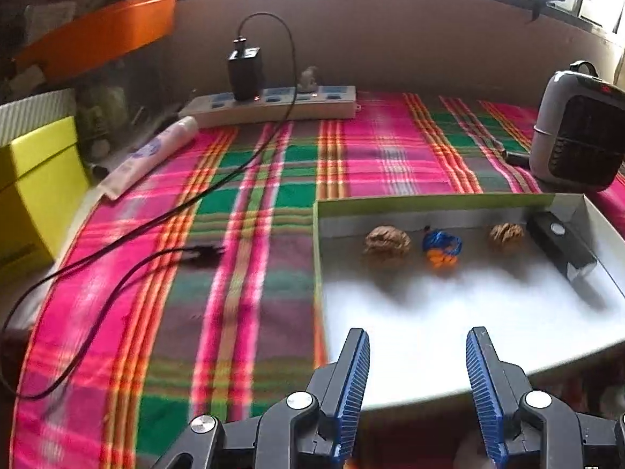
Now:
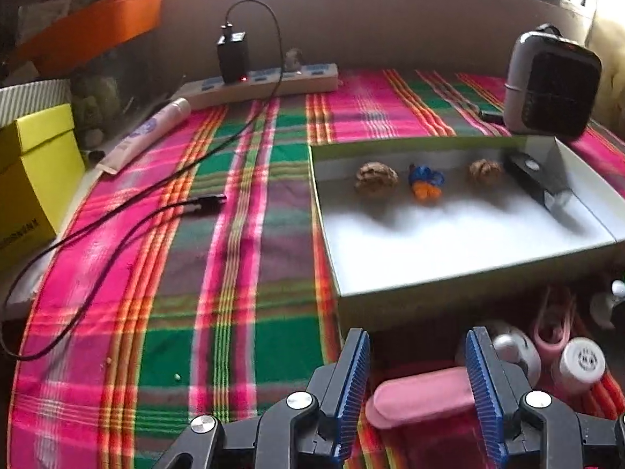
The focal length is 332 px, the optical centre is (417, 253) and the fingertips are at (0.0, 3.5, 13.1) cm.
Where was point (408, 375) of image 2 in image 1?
out of view
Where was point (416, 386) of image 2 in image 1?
out of view
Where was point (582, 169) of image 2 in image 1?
[610, 234]
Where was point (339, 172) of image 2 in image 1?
[349, 230]
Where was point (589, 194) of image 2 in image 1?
[614, 263]
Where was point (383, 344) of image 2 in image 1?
[382, 451]
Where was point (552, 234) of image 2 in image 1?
[572, 312]
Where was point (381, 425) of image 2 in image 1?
out of view
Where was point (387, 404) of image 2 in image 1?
out of view
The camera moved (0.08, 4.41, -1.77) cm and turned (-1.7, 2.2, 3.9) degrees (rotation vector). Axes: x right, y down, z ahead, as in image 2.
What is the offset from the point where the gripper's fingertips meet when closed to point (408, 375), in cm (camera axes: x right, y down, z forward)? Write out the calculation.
Match in image 1: out of view, so can't triangulate
Depth ≈ 15.7 cm
Right of the camera ≈ -0.4 cm
Down from the camera ≈ 6.1 cm
From the fingertips = (right, down, depth) - fingertips = (-0.4, 6.1, 15.7) - (0.0, 3.5, 13.1) = (-0.4, 2.6, 2.6) cm
Between the fingers? no
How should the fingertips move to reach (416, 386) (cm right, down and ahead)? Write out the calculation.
Match in image 1: out of view, so can't triangulate
Depth ≈ 13.1 cm
Right of the camera ≈ 0.0 cm
Down from the camera ≈ 5.6 cm
From the fingertips = (right, down, depth) - fingertips = (0.0, 5.6, 13.1) - (0.0, 3.5, 13.1) = (0.0, 2.1, 0.0) cm
Between the fingers? no
